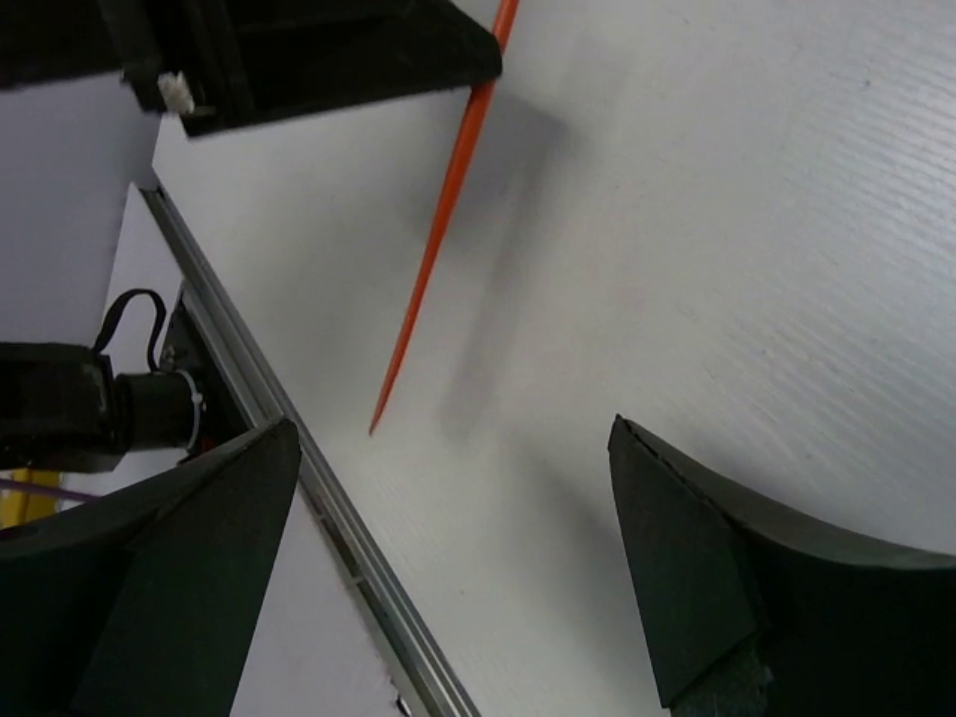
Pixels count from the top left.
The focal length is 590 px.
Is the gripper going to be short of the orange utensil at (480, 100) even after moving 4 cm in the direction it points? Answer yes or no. Yes.
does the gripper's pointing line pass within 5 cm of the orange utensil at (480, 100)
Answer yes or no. Yes.
